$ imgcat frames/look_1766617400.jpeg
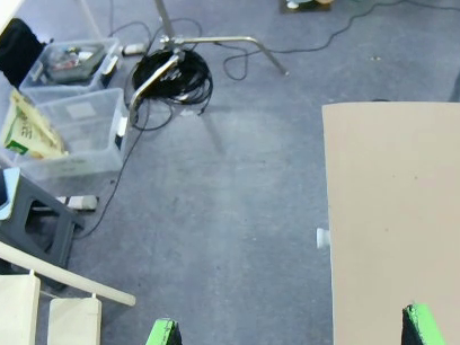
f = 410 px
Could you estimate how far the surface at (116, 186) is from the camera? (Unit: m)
1.74 meters
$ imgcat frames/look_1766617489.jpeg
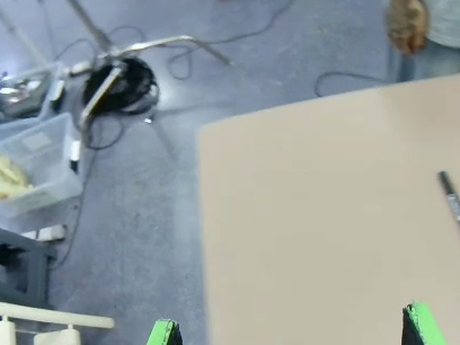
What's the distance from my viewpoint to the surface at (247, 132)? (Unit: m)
0.57 meters
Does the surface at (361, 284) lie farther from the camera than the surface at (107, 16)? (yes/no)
No
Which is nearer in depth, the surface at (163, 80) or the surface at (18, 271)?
The surface at (18, 271)
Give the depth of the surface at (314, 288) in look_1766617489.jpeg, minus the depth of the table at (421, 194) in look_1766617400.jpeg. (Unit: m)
-0.08 meters
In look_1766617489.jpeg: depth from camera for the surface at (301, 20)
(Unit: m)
1.86 meters
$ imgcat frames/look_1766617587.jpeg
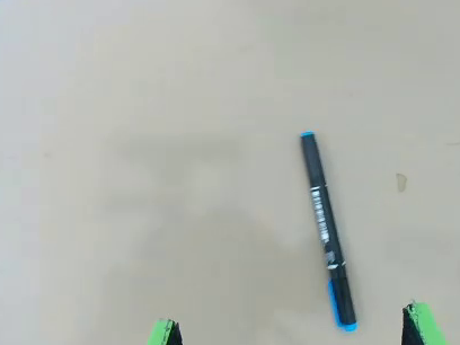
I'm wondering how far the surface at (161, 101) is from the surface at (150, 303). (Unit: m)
0.14 meters
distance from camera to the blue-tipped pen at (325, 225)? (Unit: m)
0.25 meters
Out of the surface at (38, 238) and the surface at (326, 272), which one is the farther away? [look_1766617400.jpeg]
The surface at (38, 238)
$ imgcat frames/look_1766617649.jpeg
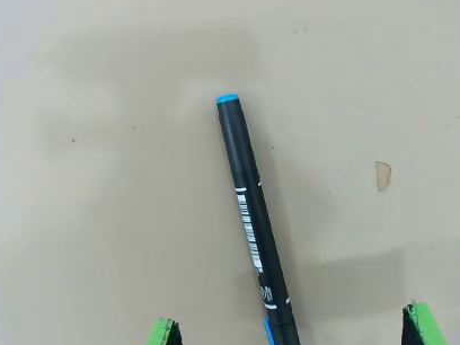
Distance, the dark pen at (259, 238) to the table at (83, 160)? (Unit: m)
0.08 meters
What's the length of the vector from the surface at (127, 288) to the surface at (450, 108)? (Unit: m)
0.16 meters
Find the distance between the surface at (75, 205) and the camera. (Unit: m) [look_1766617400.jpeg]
1.68 meters
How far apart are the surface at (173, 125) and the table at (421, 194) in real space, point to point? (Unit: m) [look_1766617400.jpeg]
1.45 meters
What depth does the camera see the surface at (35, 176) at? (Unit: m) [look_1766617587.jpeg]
0.28 meters
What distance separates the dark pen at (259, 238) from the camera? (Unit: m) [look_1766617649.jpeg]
0.16 meters
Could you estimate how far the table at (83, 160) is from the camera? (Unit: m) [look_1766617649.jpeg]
0.17 meters
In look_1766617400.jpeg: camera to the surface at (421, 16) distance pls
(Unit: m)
1.99 meters
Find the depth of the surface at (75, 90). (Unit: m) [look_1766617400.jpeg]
1.91 meters
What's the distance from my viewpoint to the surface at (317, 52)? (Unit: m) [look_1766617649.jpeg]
0.16 meters
